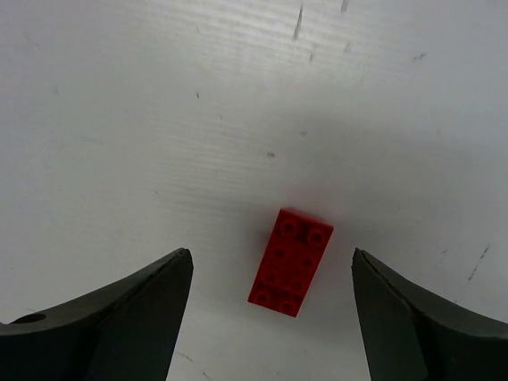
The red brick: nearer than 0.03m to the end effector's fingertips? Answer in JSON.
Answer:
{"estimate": false}
